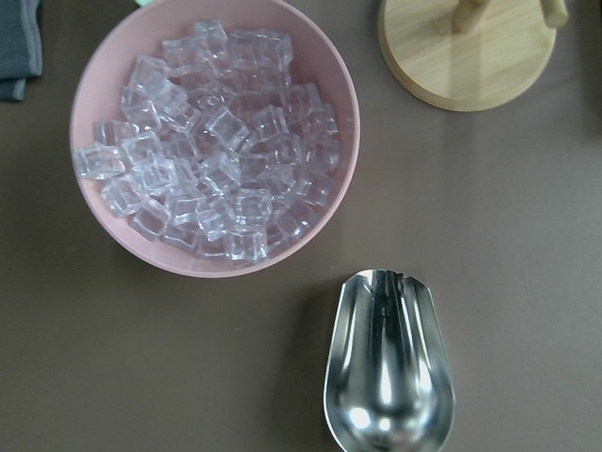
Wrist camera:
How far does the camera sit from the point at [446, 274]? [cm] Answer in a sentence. Seen from the camera, the point at [446, 274] lies at a depth of 37.2 centimetres.
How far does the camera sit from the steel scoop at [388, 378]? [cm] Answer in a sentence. Seen from the camera, the steel scoop at [388, 378] lies at a depth of 35.1 centimetres.
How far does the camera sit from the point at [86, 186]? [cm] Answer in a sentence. Seen from the camera, the point at [86, 186] lies at a depth of 29.4 centimetres.
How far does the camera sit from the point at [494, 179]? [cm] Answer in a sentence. Seen from the camera, the point at [494, 179] lies at a depth of 37.5 centimetres.
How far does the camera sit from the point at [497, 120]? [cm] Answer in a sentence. Seen from the camera, the point at [497, 120] lies at a depth of 37.8 centimetres.
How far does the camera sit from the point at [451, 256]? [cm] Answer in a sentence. Seen from the camera, the point at [451, 256] lies at a depth of 37.3 centimetres.
